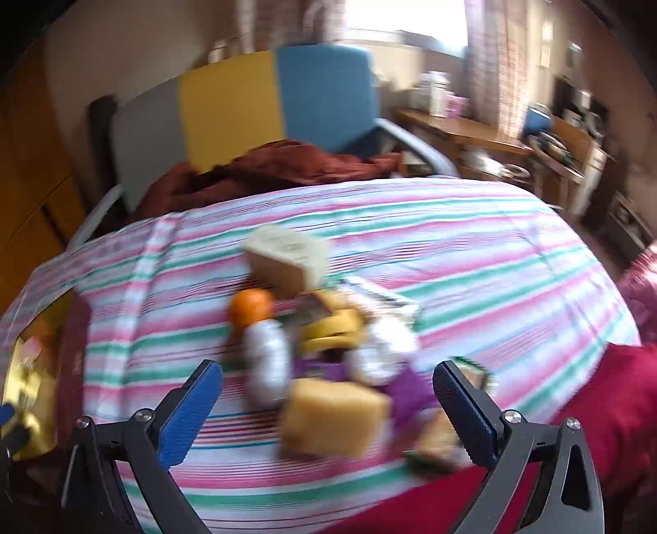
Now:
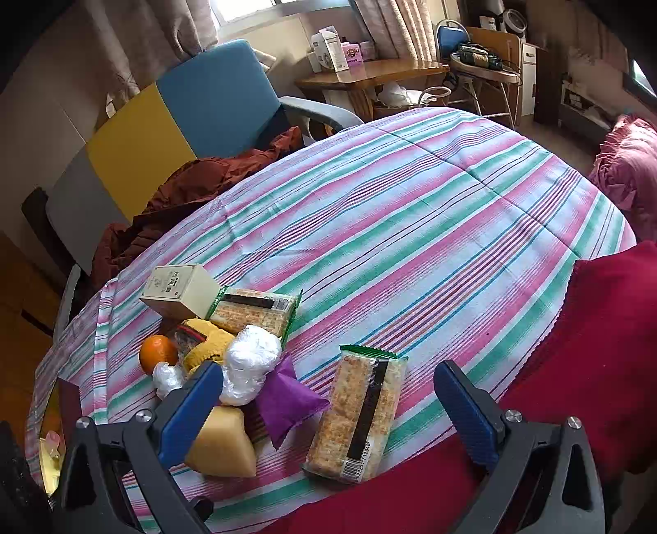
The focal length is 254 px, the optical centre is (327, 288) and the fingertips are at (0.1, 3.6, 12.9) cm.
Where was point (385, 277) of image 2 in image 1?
[482, 314]
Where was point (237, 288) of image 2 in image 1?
[356, 278]
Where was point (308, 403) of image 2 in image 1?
[428, 395]
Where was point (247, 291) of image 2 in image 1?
[370, 285]
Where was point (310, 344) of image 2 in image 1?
[426, 347]
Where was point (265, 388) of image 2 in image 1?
[400, 375]
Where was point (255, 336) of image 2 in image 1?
[399, 326]
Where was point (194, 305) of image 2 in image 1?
[313, 277]
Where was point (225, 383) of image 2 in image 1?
[362, 361]
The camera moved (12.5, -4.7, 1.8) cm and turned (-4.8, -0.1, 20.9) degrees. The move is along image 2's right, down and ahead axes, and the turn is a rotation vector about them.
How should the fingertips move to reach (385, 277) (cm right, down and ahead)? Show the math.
Same point in image 1: (482, 314)
Lens distortion: too large to triangulate
Depth: about 24.3 cm
Right of the camera: about 5.7 cm
Down from the camera: about -1.1 cm
From the fingertips = (right, down, depth) - fingertips = (5.7, -1.1, 24.3) - (0.1, 3.6, 12.9) = (5.6, -4.7, 11.4) cm
Between the fingers? no
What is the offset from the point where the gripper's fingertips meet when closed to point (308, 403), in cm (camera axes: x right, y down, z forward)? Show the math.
Same point in image 1: (428, 395)
Lens distortion: too large to triangulate
Depth: about 16.9 cm
Right of the camera: about -1.4 cm
Down from the camera: about 8.3 cm
From the fingertips = (right, down, depth) - fingertips = (-1.4, 8.3, 16.9) - (0.1, 3.6, 12.9) = (-1.5, 4.7, 4.0) cm
Between the fingers? no
